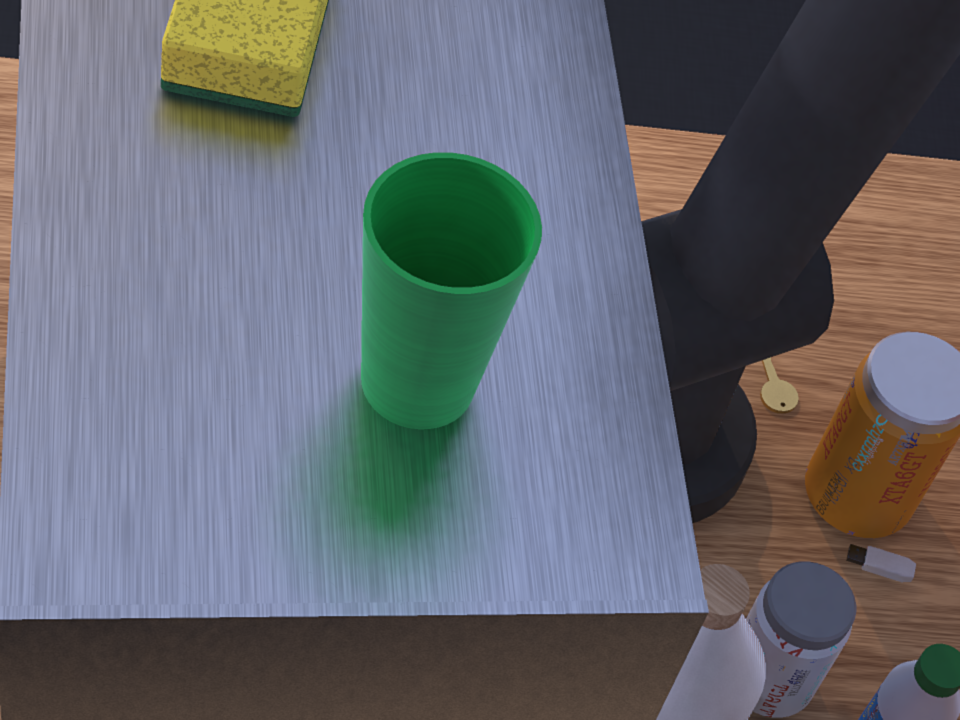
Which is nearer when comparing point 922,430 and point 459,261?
point 459,261

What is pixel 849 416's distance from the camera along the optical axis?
1.427 metres

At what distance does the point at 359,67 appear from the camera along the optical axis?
1059mm

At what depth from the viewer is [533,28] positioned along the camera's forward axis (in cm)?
109.2

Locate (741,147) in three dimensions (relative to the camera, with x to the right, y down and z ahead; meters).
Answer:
(0.147, -0.120, 1.204)

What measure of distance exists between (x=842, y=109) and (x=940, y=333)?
53.7 cm

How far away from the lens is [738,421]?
1502 mm

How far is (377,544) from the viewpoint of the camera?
2.966ft

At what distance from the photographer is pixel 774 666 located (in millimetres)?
1354

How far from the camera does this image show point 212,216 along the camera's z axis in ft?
3.253

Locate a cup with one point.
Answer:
(447,245)

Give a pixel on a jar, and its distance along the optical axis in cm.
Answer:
(800,633), 132.3 cm

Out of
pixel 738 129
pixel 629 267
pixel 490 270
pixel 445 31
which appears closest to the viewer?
pixel 490 270

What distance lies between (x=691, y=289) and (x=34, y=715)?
53.5 cm

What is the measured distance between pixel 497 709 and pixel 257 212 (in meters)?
0.255

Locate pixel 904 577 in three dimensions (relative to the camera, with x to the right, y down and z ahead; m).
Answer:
(0.294, 0.150, 1.479)

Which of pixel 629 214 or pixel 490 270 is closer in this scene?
pixel 490 270

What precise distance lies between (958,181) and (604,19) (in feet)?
2.263

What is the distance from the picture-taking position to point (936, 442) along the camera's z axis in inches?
55.10
